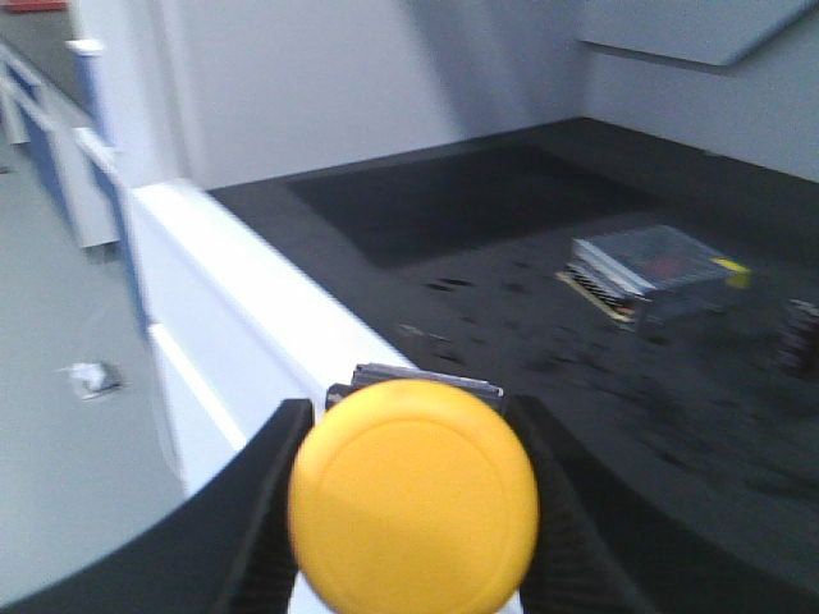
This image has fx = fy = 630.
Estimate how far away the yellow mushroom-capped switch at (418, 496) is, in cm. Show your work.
Actual size ≈ 3.7 cm
Edge pixels: (289, 496), (536, 496)
Apparent size = 536 - 289 = 247 px
Depth = focal length · actual size / apparent size = 630 · 3.7 / 247 = 9.4 cm
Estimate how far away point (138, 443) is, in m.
1.609
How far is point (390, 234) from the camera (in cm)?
70.0
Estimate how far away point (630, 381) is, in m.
0.478
